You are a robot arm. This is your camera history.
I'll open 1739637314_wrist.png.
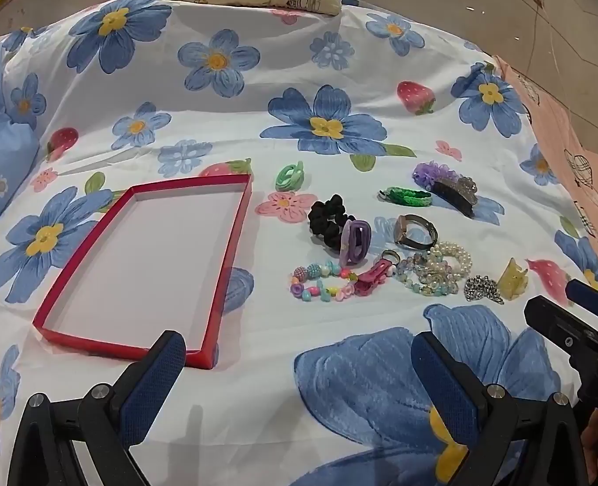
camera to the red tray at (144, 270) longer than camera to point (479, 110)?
no
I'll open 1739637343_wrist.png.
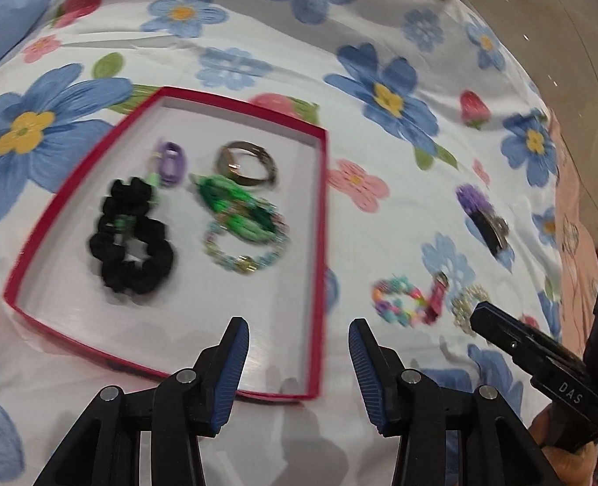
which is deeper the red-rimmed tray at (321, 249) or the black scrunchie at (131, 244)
the red-rimmed tray
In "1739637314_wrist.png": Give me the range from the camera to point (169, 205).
~37.9 cm
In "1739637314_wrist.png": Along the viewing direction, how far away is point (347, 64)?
~56.0 cm
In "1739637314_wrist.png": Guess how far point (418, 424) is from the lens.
~13.9 cm
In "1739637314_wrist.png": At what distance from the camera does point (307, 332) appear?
~21.2 cm
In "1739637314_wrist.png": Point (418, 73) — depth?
~58.4 cm
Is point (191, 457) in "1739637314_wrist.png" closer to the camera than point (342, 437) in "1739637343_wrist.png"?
yes
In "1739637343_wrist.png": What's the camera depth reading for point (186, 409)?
~6.0 cm
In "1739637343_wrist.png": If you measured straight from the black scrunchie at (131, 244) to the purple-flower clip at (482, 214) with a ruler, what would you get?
~49.7 cm
